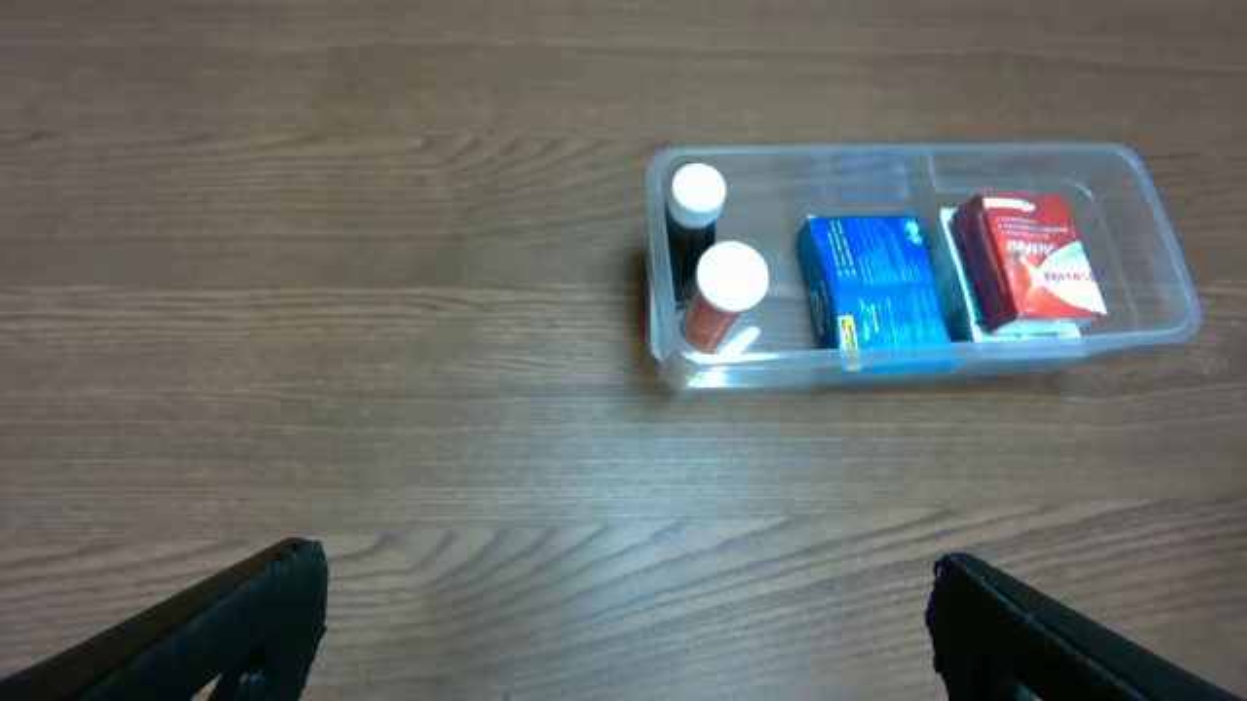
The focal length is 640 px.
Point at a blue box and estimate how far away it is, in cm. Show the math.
Location: (860, 252)
Opposite edges: (811, 299), (930, 269)
Size in the image = sqrt((930 - 811)**2 + (299 - 269)**2) = 123 px
True size ~ 8.1 cm
Depth = focal length * true size / size in the image = 640 * 8.1 / 123 = 42.1 cm
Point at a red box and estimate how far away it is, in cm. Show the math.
Location: (1023, 254)
Opposite edges: (1004, 194), (1047, 323)
Size in the image = sqrt((1047 - 1004)**2 + (323 - 194)**2) = 136 px
True size ~ 8.8 cm
Depth = focal length * true size / size in the image = 640 * 8.8 / 136 = 41.4 cm
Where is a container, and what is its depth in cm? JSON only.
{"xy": [790, 182], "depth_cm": 39.7}
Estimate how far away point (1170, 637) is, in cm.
40.2
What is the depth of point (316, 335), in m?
0.41
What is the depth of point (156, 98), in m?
0.45
